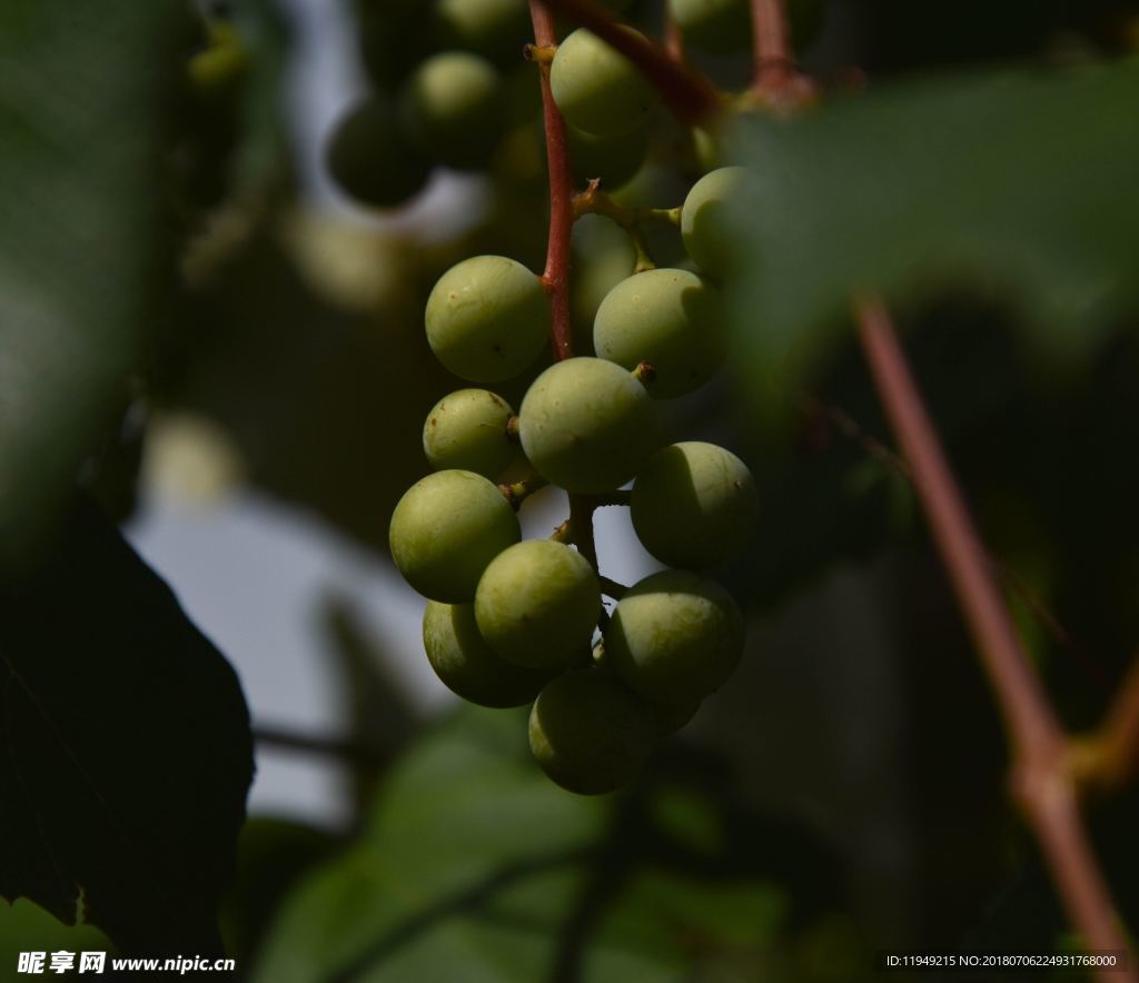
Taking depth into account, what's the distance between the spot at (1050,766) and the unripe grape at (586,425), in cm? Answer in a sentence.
A string stretched from the spot at (1050,766) to the unripe grape at (586,425) would measure 6 cm.
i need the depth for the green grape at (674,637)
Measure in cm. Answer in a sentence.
In this image, the depth of the green grape at (674,637) is roughly 24 cm.
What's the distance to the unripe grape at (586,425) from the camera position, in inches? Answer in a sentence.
The depth of the unripe grape at (586,425) is 9 in.
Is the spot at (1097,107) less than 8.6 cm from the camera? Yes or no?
no
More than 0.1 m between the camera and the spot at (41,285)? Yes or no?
yes
